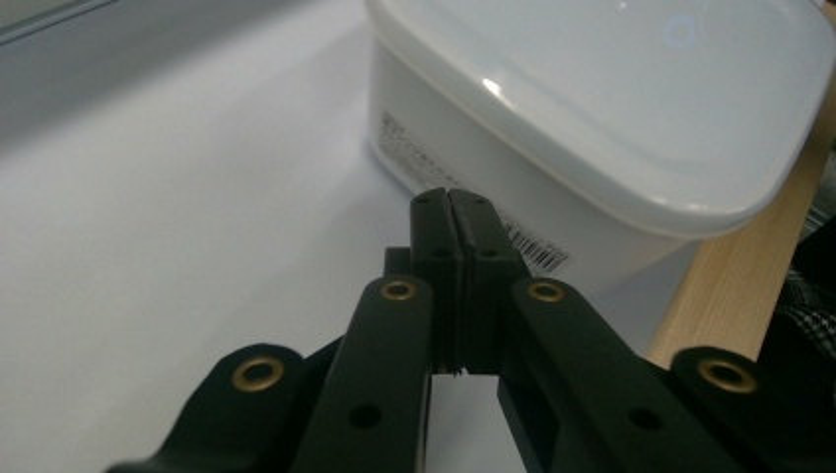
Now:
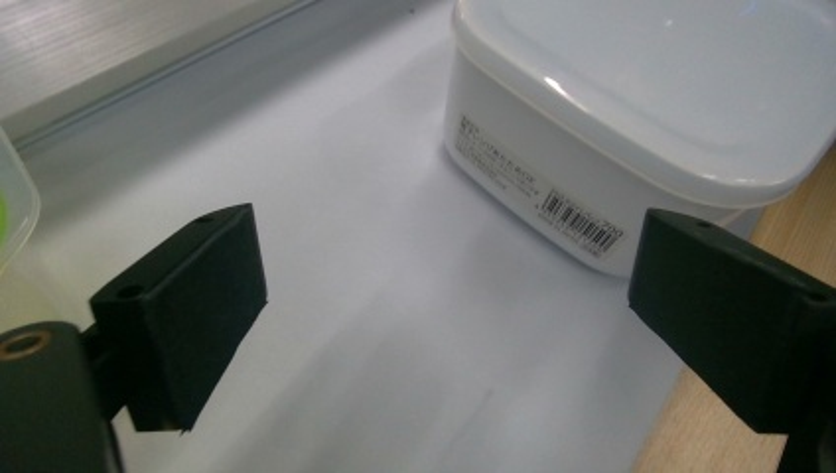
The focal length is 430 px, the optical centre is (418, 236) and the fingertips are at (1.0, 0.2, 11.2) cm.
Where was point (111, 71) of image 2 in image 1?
out of view
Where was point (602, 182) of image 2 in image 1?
[541, 201]
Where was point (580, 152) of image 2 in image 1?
[515, 166]
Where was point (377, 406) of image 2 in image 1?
out of view
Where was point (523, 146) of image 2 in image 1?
[451, 154]
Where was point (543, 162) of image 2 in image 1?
[476, 172]
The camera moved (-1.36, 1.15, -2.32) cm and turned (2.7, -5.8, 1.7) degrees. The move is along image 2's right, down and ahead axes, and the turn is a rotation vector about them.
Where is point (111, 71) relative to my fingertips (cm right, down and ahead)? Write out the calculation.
Same point in image 1: out of view, so can't triangulate
Estimated depth ~ 17.4 cm
Right of the camera ~ -12.6 cm
Down from the camera ~ -6.8 cm
From the fingertips = (right, down, depth) - fingertips = (-12.6, -6.8, 17.4) - (1.0, 0.2, 11.2) = (-13.6, -7.0, 6.2) cm
Would the fingertips close on that exact spot? no
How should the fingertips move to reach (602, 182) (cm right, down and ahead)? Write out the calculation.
Same point in image 1: (541, 201)
Lens distortion: small
Corrected for the turn = (541, 201) rotated by (-2.7, 5.8, -1.7) degrees = (588, 216)
Shift in y = 216 - 182 = 34 px
Pixels from centre = 216 - 236 = -20 px
Depth = (focal length * move down - pixels from centre * move ahead) / shift = (430 * 1.15 - (-20) * (-2.32)) / 34 = (494.5 - 46.4) / 34 = 448.1 / 34 = 13.2 cm
Right of the camera = (x - centre x) * depth / focal length = (602 - 418) * 13.2 / 430 = 5.6 cm
Down from the camera = (y - centre y) * depth / focal length = (182 - 236) * 13.2 / 430 = -1.7 cm
From the fingertips = (right, down, depth) - fingertips = (5.6, -1.7, 13.2) - (1.0, 0.2, 11.2) = (4.6, -1.9, 2.0) cm
Would the fingertips close on that exact spot? no
